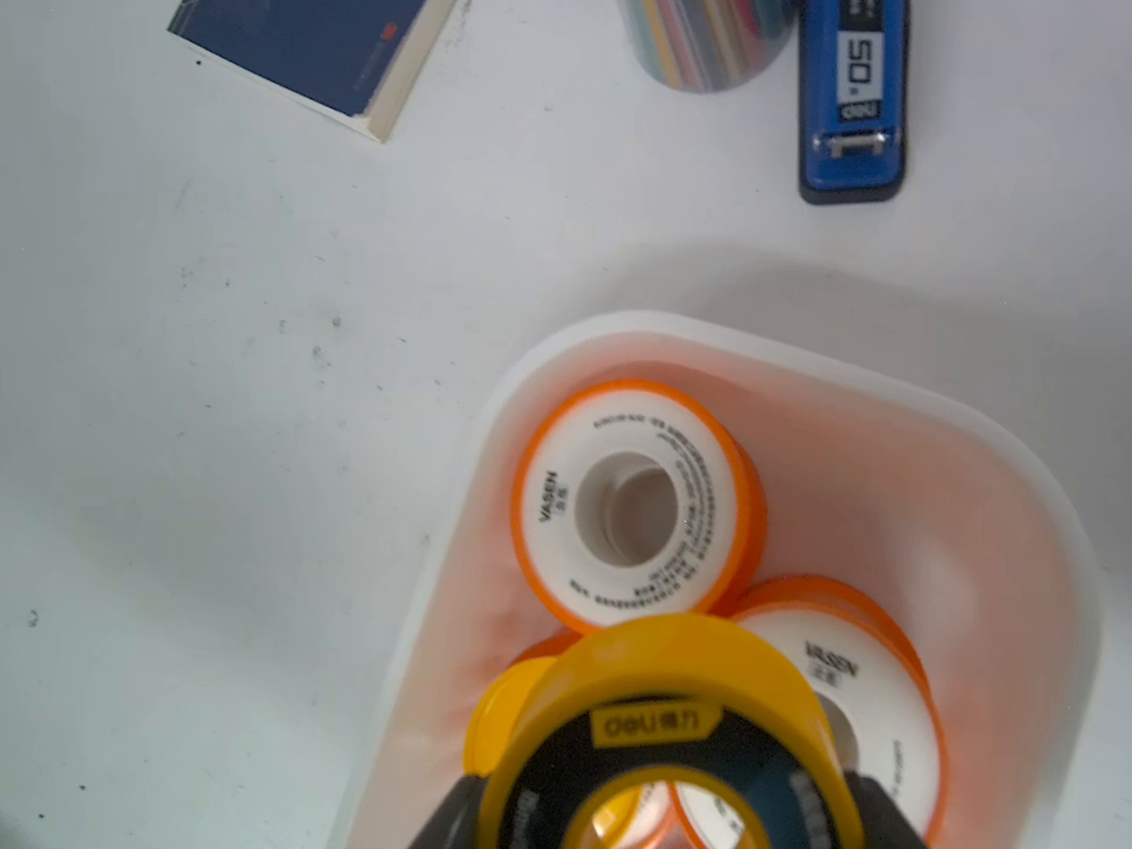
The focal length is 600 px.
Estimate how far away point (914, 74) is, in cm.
22.0
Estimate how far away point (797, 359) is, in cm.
15.6
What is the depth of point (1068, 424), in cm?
19.8
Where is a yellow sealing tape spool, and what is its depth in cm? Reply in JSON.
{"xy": [671, 698], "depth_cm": 7.6}
